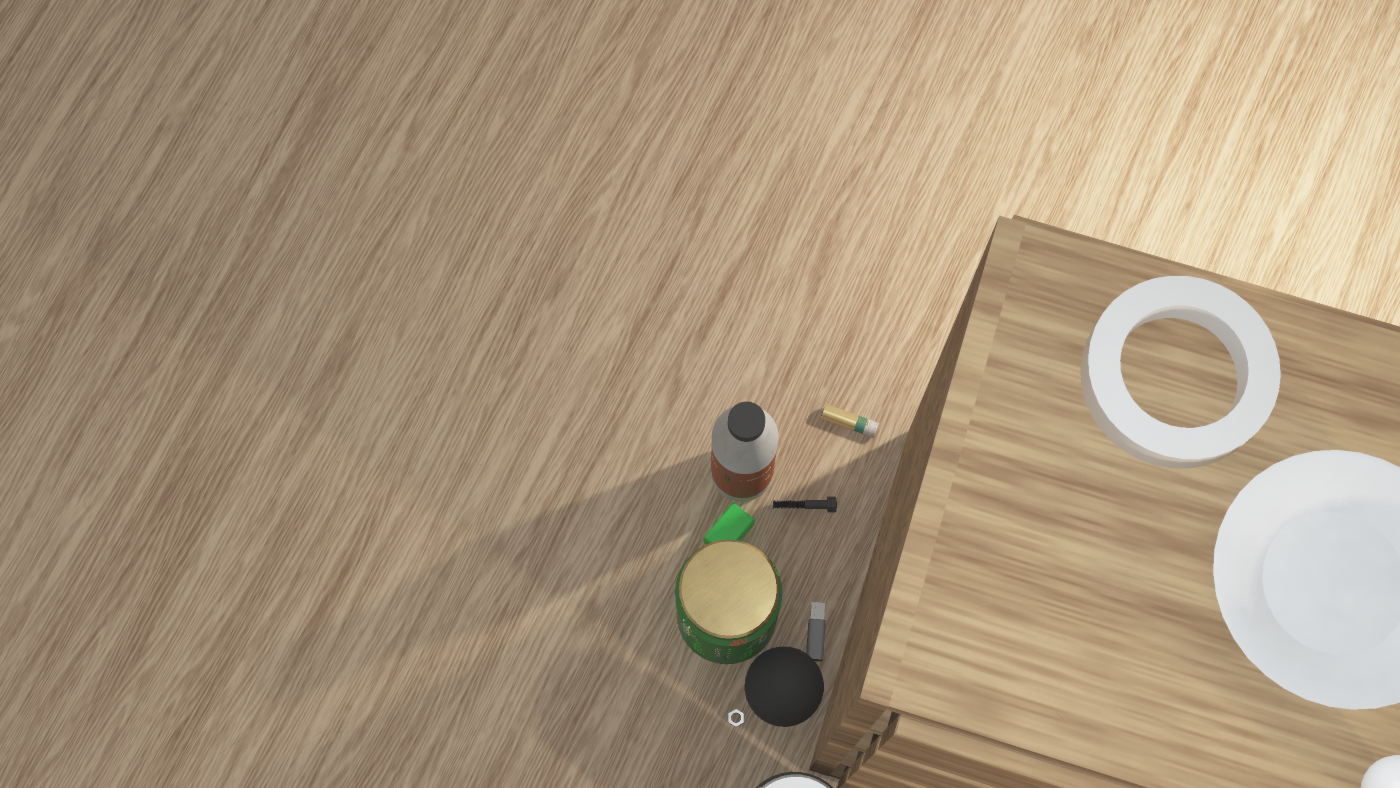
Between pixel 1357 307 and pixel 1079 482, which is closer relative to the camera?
pixel 1079 482

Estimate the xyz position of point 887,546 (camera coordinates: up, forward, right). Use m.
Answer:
(-0.110, 1.334, 0.135)

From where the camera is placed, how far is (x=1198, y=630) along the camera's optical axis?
1.08 m

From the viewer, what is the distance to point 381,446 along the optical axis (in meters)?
1.65

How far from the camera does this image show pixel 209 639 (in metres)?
1.60

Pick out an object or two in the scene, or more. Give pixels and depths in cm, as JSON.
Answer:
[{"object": "bottle", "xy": [743, 452], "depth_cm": 149.8}]

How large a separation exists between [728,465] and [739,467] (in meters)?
0.01

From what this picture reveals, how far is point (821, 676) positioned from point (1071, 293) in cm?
52.3

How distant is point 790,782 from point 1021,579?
434 mm

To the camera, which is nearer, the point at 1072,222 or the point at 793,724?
the point at 793,724

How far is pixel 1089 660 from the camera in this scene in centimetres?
107.5

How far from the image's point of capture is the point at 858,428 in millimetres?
1640

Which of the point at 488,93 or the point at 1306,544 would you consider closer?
the point at 1306,544

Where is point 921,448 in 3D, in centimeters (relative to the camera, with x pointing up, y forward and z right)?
(-3.7, 125.9, 15.1)

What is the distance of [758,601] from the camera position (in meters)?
1.47

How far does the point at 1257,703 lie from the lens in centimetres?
106.8

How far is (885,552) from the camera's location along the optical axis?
1338 mm

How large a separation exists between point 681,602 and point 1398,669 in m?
0.59
